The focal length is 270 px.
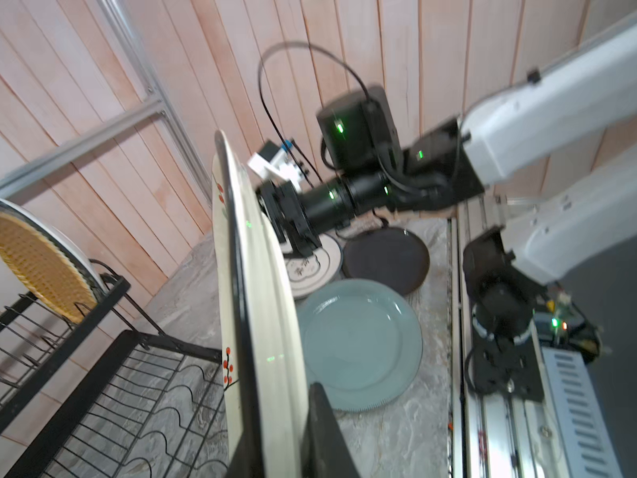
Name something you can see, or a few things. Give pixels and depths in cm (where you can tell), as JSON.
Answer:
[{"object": "cream floral plate", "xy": [258, 290]}, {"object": "yellow woven-look plate", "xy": [35, 256], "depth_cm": 32.6}, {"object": "white black-ringed plate", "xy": [312, 269], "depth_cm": 61.0}]

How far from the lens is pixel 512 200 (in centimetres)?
62.9

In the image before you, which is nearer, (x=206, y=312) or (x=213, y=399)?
(x=213, y=399)

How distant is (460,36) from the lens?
0.508 metres

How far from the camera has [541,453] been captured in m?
0.321

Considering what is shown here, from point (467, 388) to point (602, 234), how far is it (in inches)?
8.91

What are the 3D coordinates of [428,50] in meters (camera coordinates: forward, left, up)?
(0.531, -0.200, 0.324)

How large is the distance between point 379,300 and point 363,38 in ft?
1.545

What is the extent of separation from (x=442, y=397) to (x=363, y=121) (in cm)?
34.9

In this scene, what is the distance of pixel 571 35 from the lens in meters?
0.478

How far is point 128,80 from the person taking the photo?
65.8 centimetres

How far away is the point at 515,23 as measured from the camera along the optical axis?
19.04 inches

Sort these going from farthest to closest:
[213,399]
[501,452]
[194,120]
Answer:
1. [194,120]
2. [213,399]
3. [501,452]

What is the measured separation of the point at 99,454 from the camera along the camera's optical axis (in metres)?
0.411

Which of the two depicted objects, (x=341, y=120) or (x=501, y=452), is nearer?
(x=341, y=120)

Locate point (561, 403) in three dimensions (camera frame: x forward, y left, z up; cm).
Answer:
(34.9, -28.8, -18.4)

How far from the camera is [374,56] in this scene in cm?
55.6

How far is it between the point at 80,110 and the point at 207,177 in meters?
0.351
